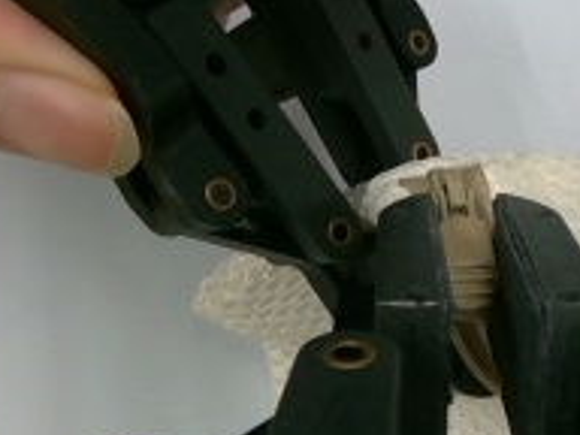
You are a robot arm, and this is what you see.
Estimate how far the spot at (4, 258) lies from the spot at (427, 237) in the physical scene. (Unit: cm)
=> Around 14.5 cm
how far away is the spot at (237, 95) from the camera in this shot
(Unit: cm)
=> Around 10.5 cm
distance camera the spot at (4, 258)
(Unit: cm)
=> Around 19.2 cm
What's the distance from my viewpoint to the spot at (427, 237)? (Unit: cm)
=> Around 8.1 cm
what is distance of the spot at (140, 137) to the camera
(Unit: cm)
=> Around 10.2 cm
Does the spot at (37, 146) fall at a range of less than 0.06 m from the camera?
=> No
